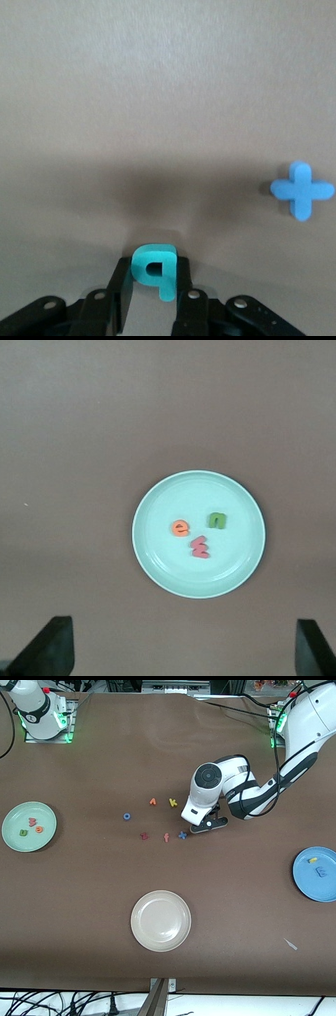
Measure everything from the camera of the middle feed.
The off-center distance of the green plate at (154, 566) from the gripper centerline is 7.6 cm left.
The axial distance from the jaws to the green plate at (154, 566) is 41.3 cm.
